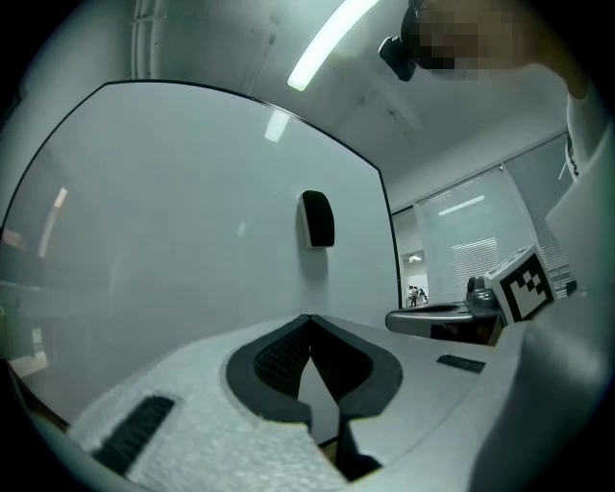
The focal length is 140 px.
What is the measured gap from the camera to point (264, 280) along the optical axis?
212mm

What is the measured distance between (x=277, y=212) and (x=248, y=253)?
0.293ft

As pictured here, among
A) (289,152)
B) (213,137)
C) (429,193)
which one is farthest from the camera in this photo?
(429,193)

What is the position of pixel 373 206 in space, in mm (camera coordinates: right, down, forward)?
(210, -129, 437)

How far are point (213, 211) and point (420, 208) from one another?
2.199 meters

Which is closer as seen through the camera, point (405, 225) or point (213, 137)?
point (213, 137)

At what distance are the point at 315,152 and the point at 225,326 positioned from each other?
1.417ft

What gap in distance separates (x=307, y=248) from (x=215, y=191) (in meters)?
0.184

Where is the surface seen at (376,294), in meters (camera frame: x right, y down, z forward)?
(0.173, 0.125, 0.341)

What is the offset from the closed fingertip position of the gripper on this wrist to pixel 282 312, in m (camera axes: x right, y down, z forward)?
(-0.047, 0.051, 0.103)

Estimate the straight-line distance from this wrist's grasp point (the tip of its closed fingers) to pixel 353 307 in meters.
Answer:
0.215

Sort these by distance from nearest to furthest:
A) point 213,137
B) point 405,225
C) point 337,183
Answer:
point 213,137 → point 337,183 → point 405,225

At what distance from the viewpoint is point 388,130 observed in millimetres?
1741

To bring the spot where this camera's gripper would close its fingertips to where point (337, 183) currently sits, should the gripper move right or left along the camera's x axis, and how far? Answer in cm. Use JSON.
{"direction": "right", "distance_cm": 7.1}

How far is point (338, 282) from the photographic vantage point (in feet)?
0.935

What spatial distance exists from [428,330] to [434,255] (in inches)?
74.62

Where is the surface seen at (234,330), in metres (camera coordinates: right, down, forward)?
(-0.101, 0.116, 0.171)

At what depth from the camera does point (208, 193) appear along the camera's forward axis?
19.5 cm

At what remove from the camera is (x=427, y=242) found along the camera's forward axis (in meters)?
1.503

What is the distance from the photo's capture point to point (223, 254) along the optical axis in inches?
7.47

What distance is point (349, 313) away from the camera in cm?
28.1

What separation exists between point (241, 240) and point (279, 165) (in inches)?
7.12

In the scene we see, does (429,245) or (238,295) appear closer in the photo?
(238,295)

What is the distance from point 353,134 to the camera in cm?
191.5

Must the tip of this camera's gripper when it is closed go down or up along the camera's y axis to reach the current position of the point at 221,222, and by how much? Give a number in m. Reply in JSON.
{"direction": "up", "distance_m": 0.089}

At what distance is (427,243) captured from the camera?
4.927 feet

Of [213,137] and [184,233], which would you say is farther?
[213,137]
